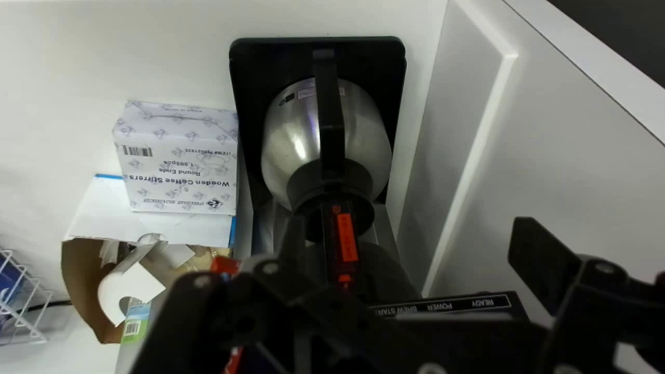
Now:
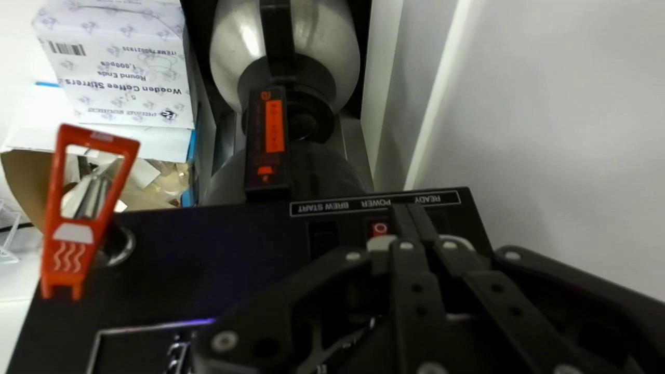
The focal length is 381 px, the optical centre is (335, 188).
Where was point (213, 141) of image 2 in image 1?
[251, 227]
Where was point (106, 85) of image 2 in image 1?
[164, 180]
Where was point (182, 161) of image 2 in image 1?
[224, 246]
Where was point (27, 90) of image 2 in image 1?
[90, 181]
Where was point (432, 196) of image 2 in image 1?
[486, 300]
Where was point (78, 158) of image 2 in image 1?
[119, 239]
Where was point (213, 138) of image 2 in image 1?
[250, 224]
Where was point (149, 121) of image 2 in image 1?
[196, 209]
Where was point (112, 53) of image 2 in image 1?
[175, 154]
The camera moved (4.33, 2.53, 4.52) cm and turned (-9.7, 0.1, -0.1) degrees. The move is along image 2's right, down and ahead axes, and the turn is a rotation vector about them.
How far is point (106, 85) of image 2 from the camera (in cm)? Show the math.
In image 1: (164, 180)
Lens distortion: small
With the camera's turn undone = (164, 180) rotated by (9.7, -0.1, 0.1) degrees = (160, 114)
Shift in x = 160 − 106 = 54 px
Pixels from centre = 160 − 335 = -175 px
Depth = (focal length × move right − pixels from centre × move ahead) / shift = (381 × 4.33 − (-175) × 4.52) / 54 = (1649.73 − (-791)) / 54 = 2440.73 / 54 = 45.2 cm
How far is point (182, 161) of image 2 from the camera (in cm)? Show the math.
In image 1: (224, 246)
Lens distortion: small
With the camera's turn undone = (224, 246) rotated by (9.7, -0.1, 0.1) degrees = (224, 181)
Shift in x = 224 − 182 = 42 px
Pixels from centre = 224 − 335 = -111 px
Depth = (focal length × move right − pixels from centre × move ahead) / shift = (381 × 4.33 − (-111) × 4.52) / 42 = (1649.73 − (-501.72)) / 42 = 2151.45 / 42 = 51.2 cm
